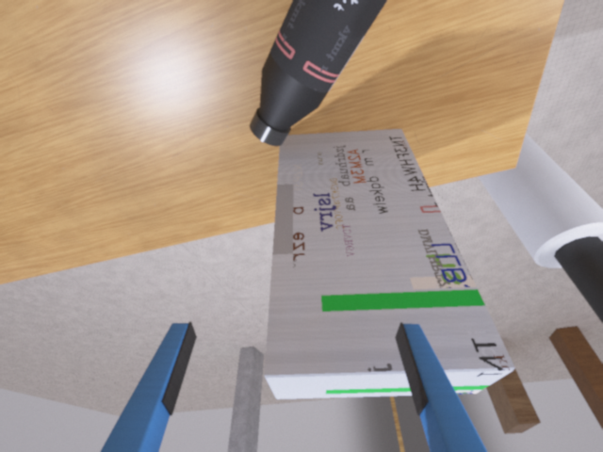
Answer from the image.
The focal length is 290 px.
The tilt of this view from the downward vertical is 48°.
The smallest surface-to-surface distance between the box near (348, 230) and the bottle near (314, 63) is 0.8 centimeters.
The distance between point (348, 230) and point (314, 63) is 10.2 centimeters.
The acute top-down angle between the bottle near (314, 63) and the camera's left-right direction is 60°.
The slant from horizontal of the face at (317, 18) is 25°.
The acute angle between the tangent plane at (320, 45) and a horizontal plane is 3°.
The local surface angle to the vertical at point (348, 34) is 66°.
